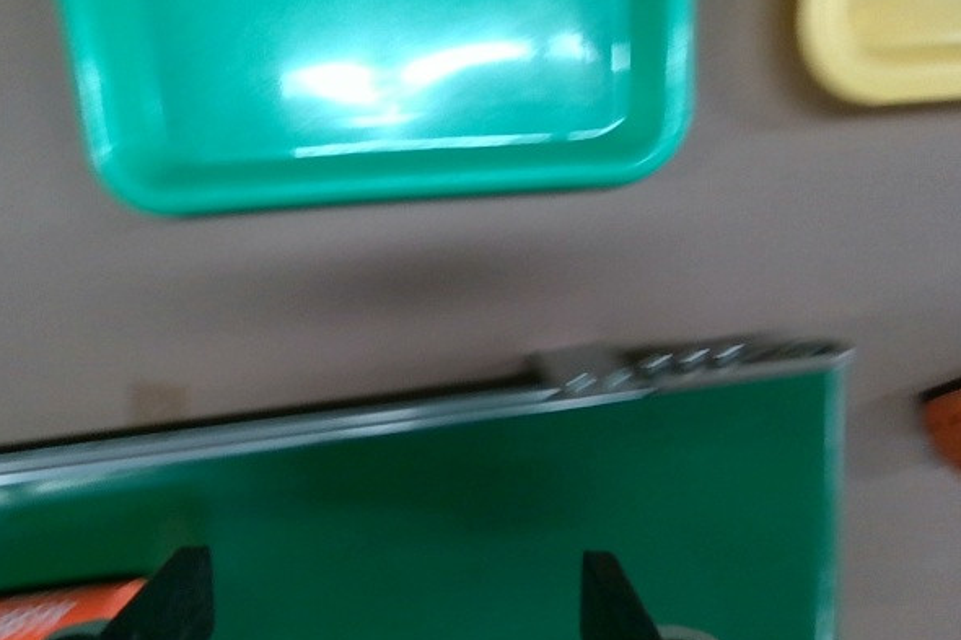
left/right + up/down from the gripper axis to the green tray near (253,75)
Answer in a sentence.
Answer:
Go 0.073 metres left and 0.162 metres up.
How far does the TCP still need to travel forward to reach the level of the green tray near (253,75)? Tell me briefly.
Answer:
Close to 0.134 metres.
